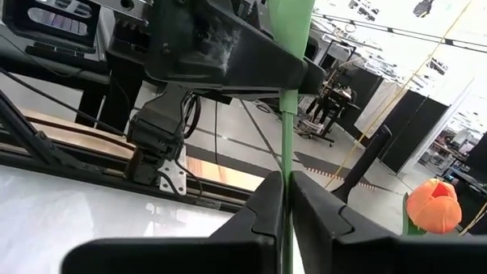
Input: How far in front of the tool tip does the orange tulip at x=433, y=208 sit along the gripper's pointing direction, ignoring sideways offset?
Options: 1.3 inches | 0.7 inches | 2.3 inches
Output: 2.3 inches
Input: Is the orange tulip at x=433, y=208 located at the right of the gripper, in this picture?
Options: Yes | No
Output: Yes
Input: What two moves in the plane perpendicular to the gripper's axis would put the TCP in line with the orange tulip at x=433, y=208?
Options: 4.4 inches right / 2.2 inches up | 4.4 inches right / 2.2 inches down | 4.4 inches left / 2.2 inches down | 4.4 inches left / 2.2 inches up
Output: 4.4 inches right / 2.2 inches down
